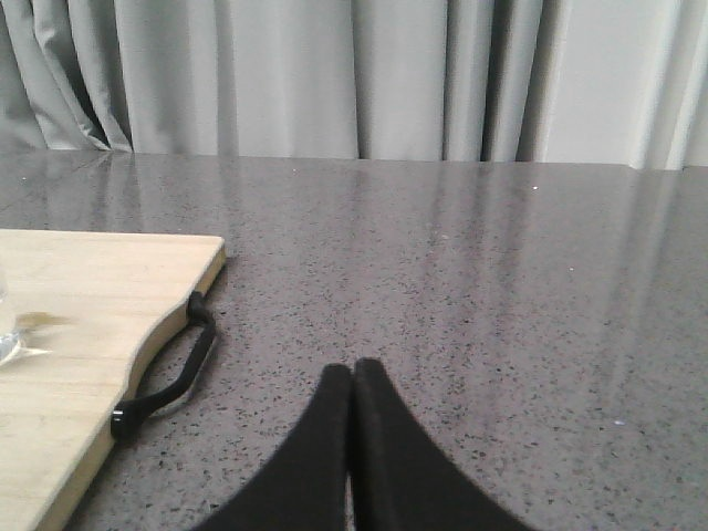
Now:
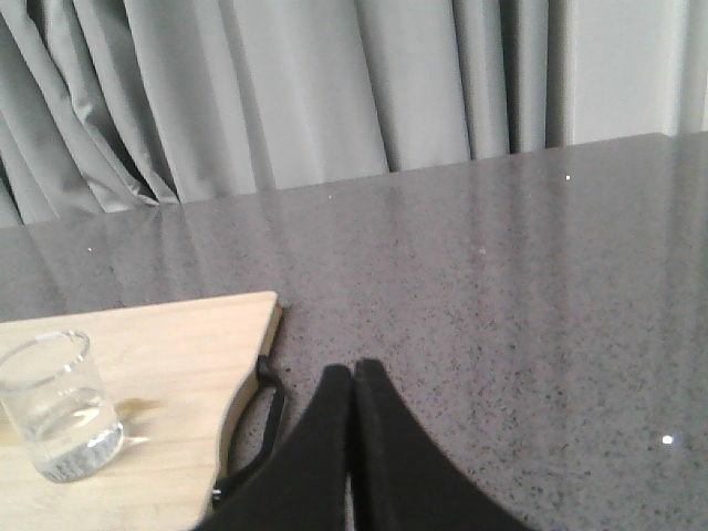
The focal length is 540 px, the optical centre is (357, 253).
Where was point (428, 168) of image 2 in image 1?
[398, 162]
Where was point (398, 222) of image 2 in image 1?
[362, 201]
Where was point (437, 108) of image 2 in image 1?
[416, 102]
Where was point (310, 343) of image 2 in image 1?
[252, 292]
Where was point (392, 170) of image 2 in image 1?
[361, 157]
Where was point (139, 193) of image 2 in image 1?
[90, 134]
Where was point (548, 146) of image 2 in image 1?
[518, 160]
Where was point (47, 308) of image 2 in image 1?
out of view
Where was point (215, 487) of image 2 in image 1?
[117, 407]
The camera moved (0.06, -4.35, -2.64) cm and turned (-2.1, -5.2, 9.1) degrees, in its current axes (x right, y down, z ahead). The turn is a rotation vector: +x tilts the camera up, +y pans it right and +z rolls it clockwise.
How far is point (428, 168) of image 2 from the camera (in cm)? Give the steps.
In image 1: (398, 162)
Lens distortion: small
With the camera's turn undone = (398, 162) rotated by (2.1, 5.2, -9.1) degrees = (431, 131)
Shift in y = 131 - 168 = -37 px
Pixels from centre = 131 - 253 = -122 px
Depth = (focal length × move down - pixels from centre × move ahead) / shift = (540 × (-4.35) - (-122) × (-2.64)) / (-37) = (-2349 - 322.08) / (-37) = -2671.08 / (-37) = 72.2 cm
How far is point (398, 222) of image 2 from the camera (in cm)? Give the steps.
In image 1: (362, 201)
Lens distortion: small
With the camera's turn undone = (362, 201) rotated by (2.1, 5.2, -9.1) degrees = (401, 177)
Shift in y = 177 - 222 = -45 px
Pixels from centre = 177 - 253 = -76 px
Depth = (focal length × move down - pixels from centre × move ahead) / shift = (540 × (-4.35) - (-76) × (-2.64)) / (-45) = (-2349 - 200.64) / (-45) = -2549.64 / (-45) = 56.7 cm
